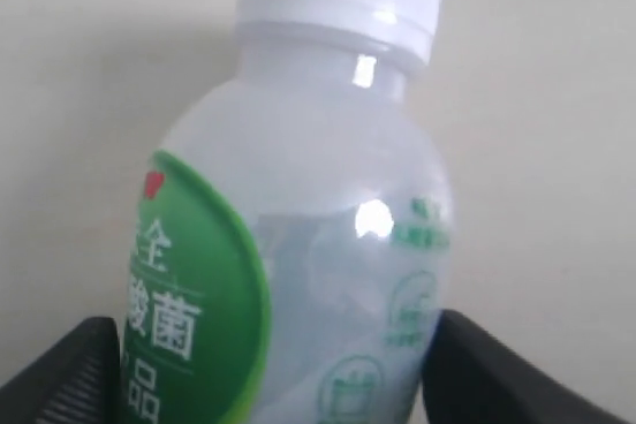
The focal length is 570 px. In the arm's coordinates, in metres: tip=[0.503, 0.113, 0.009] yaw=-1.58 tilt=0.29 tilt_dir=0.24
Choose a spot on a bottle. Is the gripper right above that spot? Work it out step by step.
Bottle: pixel (294, 226)
Where the gripper would land: (273, 356)
Error right in the image ≈ 0.005 m
Error up in the image ≈ 0.031 m
Image right, in the arm's axes = (cos(yaw), sin(yaw)) = (cos(-1.58), sin(-1.58)) = (-0.009, -1.000)
Image up, in the arm's axes = (-sin(yaw), cos(yaw)) = (1.000, -0.009)
Move = error right × image right + error up × image up = 0.005 × (-0.009, -1.000) + 0.031 × (1.000, -0.009) = (0.031, -0.005) m
New position = tip + move = (0.503, 0.113) + (0.031, -0.005) = (0.534, 0.108) m
Length of the move = √(0.031² + (-0.005)²) = 0.031 m
Lined up (within 0.02 m)? 0.031 ≥ 0.02, so no
